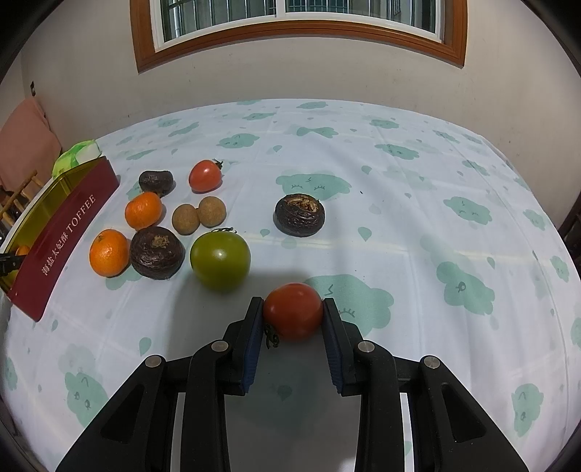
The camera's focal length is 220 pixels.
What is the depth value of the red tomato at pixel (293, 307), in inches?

4.1 in

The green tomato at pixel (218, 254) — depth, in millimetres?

122 mm

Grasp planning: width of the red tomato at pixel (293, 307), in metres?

0.030 m

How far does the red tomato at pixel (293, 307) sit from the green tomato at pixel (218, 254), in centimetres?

5.1 cm

